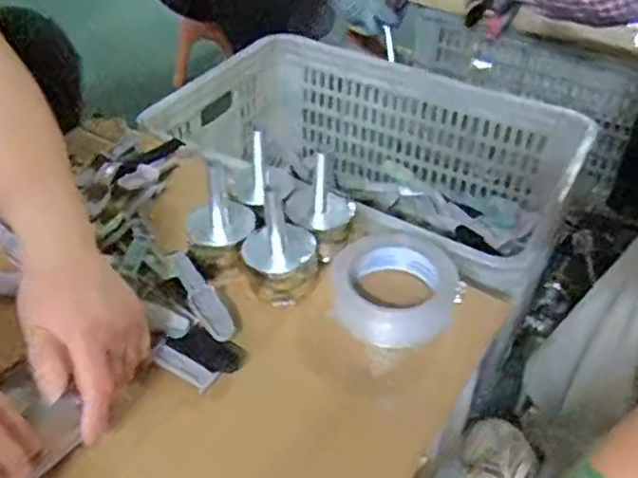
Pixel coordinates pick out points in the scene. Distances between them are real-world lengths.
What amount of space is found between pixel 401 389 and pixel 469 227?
18.55 inches

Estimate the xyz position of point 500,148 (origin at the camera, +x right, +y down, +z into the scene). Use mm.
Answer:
(268, -134, 969)

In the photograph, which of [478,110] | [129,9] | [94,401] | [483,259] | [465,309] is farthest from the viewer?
[129,9]

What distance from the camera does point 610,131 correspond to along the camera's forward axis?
1.105 m

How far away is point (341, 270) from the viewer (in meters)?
0.549

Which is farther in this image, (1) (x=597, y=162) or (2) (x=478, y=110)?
(1) (x=597, y=162)

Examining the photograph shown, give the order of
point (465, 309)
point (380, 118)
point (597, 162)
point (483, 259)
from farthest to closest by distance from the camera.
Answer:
1. point (597, 162)
2. point (380, 118)
3. point (483, 259)
4. point (465, 309)

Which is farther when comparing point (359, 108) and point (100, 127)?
point (359, 108)

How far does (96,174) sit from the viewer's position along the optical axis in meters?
0.689

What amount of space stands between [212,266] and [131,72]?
6.970ft

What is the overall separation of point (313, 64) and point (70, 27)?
5.576ft

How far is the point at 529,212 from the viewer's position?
1.010 metres

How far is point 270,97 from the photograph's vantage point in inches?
44.68

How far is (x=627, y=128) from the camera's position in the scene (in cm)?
109.6

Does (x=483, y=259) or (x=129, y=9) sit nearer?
(x=483, y=259)

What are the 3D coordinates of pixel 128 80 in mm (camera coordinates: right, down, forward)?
(-731, -610, 2521)

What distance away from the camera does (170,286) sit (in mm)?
568

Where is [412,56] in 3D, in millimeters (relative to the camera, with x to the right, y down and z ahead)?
(172, -337, 1210)

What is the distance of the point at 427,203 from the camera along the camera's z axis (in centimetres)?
105.0

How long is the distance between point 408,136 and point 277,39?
0.867ft

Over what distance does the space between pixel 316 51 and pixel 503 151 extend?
1.099ft

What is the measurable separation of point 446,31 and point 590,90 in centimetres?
26.4

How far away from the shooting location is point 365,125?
1.075m
